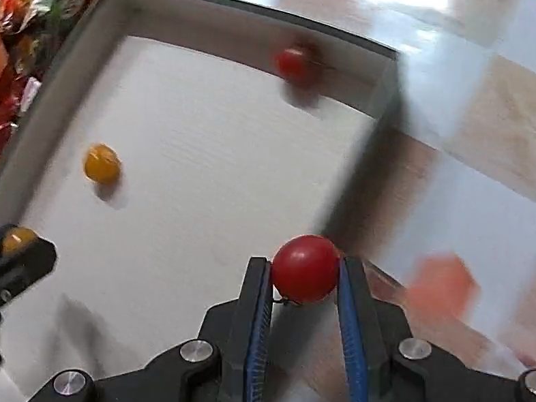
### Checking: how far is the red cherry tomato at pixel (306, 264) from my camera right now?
Around 11.6 centimetres

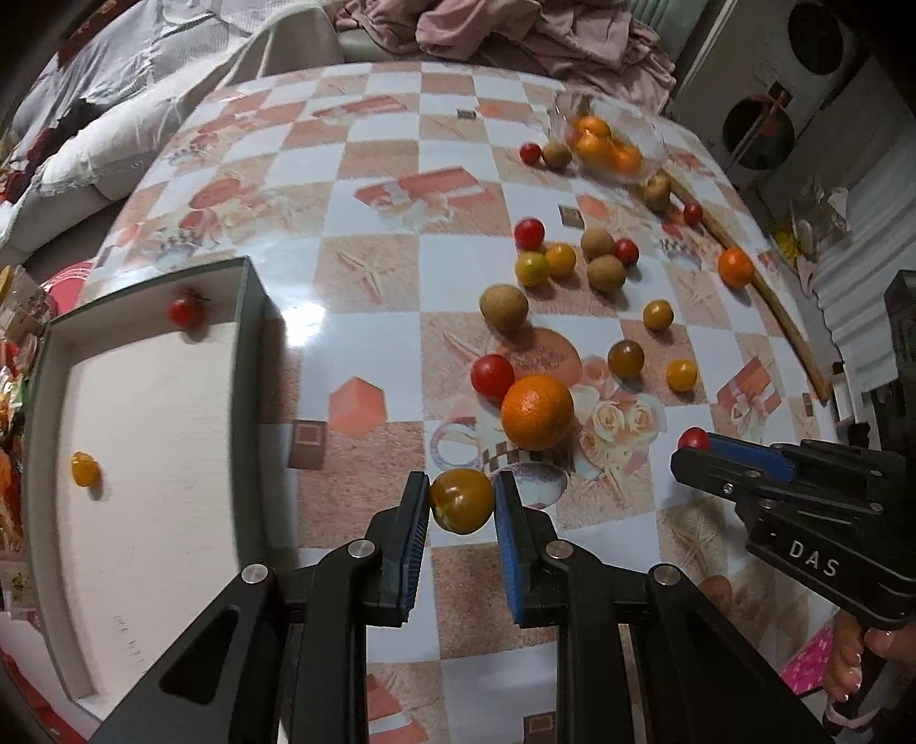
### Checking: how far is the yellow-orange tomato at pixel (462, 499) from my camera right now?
Around 10.8 centimetres

